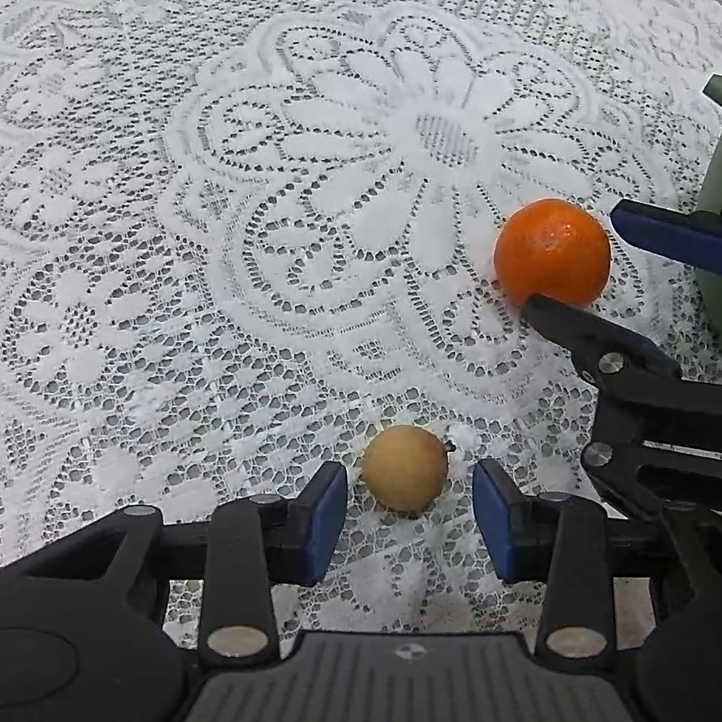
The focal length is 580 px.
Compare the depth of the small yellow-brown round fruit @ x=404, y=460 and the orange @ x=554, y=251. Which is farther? The orange is farther.
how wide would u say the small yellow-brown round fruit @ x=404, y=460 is Just about 25 millimetres.
